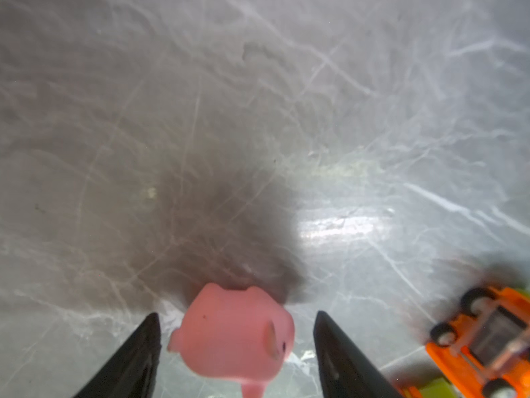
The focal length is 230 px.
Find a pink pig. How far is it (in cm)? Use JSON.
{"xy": [234, 336], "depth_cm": 8.0}
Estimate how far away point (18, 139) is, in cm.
7.6
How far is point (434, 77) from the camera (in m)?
0.075
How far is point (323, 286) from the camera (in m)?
0.103
